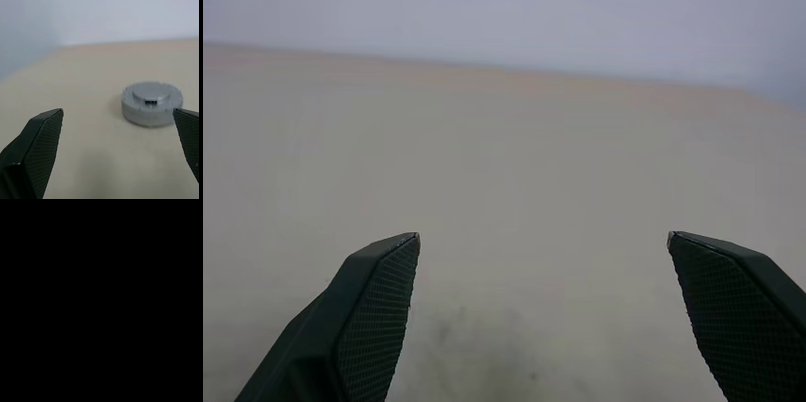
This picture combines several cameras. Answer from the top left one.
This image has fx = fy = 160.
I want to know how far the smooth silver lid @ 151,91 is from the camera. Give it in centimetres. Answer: around 20.9 cm
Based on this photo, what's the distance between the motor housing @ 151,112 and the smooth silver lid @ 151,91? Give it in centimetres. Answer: around 3.4 cm
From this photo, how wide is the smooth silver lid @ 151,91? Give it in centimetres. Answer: around 7.4 cm
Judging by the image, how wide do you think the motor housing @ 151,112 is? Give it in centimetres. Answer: around 7.4 cm
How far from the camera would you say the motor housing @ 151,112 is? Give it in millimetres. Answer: around 188 mm
